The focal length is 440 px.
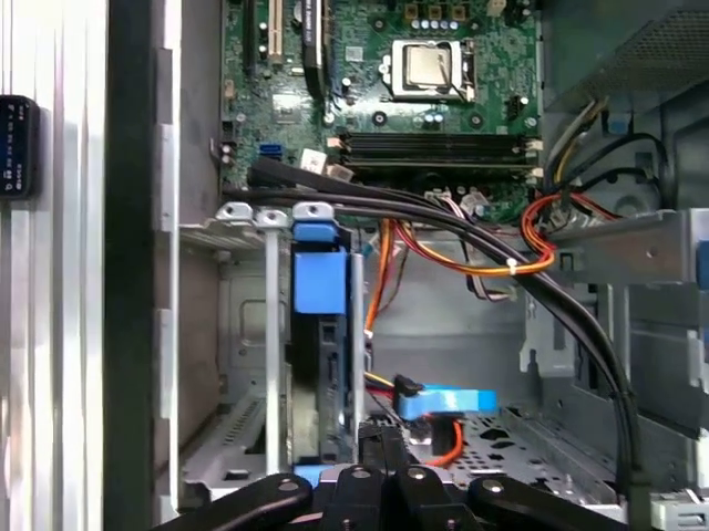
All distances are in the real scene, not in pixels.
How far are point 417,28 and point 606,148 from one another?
0.551 feet

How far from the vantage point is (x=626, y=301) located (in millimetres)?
237

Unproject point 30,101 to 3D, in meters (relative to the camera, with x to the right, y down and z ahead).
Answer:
(-0.248, -0.130, 0.331)

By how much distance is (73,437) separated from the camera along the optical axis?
33.8 centimetres

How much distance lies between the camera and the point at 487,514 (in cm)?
10.1

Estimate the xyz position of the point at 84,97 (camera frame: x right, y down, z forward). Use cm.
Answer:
(-21.5, -13.8, 34.4)

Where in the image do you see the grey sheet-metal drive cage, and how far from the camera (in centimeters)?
[238,366], 33.8 centimeters

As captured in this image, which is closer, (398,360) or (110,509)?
(110,509)

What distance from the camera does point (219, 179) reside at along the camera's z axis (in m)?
0.331

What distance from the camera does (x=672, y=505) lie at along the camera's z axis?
0.601 feet

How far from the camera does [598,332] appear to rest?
0.227m

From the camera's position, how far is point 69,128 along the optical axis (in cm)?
34.3

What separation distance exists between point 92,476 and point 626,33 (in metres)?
0.476

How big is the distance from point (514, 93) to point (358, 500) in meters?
0.333

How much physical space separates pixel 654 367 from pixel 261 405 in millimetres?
263

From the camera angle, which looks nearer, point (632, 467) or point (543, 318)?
point (632, 467)

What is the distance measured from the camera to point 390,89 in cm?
33.4

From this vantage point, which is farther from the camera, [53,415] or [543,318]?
[53,415]
